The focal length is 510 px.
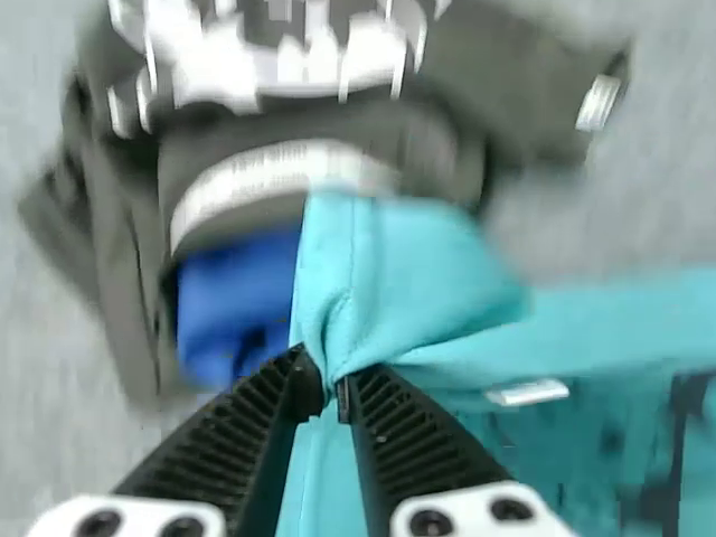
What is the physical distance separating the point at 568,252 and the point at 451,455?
6.64 inches

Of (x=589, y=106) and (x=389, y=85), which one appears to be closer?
(x=389, y=85)

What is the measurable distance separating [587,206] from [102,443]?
0.232m

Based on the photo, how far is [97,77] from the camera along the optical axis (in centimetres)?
21.1

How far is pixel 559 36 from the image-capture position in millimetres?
254

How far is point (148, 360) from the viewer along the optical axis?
0.195 metres

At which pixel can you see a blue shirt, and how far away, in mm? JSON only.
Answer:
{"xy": [224, 308], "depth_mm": 174}

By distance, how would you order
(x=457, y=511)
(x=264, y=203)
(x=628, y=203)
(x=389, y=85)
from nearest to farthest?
(x=457, y=511) < (x=264, y=203) < (x=389, y=85) < (x=628, y=203)

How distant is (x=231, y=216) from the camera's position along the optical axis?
16.8 centimetres

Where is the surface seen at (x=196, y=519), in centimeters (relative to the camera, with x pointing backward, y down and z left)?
(-7.2, 3.6, 2.1)

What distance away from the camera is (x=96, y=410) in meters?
0.202

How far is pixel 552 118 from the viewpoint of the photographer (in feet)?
0.755

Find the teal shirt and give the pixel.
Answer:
(425,303)

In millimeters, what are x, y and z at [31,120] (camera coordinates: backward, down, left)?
(-235, -66, 144)

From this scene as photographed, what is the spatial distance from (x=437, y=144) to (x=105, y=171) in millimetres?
136

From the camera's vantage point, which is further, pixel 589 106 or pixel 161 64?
pixel 589 106

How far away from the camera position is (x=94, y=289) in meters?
0.210

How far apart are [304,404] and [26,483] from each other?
14.5 cm

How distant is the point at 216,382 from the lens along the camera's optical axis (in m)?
0.174
